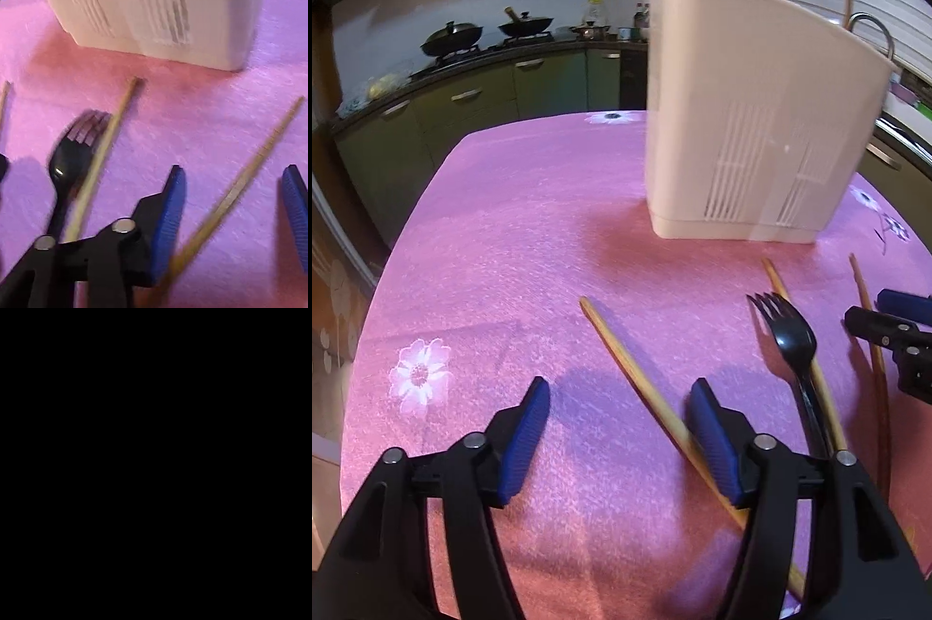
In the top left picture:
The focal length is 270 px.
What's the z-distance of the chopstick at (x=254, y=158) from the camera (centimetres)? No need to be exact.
13
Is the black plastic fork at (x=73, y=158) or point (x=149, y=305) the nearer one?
point (x=149, y=305)
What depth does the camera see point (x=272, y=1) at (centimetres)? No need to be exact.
17
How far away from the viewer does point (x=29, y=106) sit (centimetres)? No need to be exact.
18
